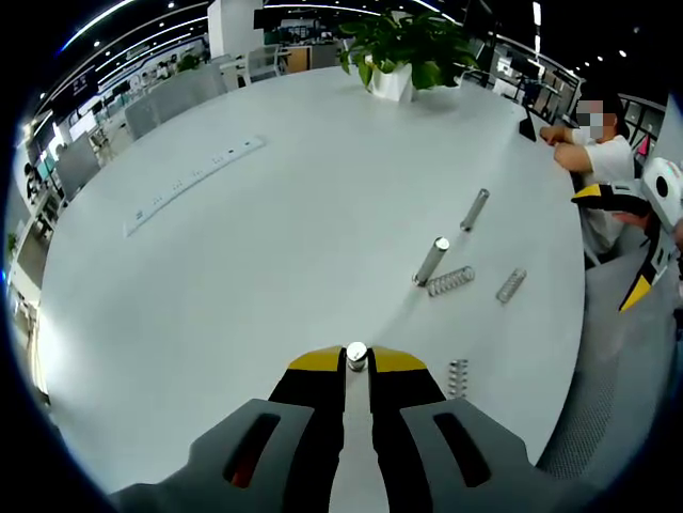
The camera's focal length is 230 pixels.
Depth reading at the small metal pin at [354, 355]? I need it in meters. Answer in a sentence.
The small metal pin at [354, 355] sits 0.121 metres from the camera.
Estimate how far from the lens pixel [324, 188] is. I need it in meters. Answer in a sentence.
Seen from the camera, pixel [324, 188] lies at a depth of 0.276 metres.
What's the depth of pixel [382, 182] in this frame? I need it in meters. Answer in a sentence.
The camera sees pixel [382, 182] at a depth of 0.289 metres.
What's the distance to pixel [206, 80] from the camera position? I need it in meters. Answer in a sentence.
The distance from the camera to pixel [206, 80] is 0.579 metres.
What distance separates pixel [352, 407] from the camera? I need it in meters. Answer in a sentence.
In camera coordinates, pixel [352, 407] has a depth of 0.138 metres.
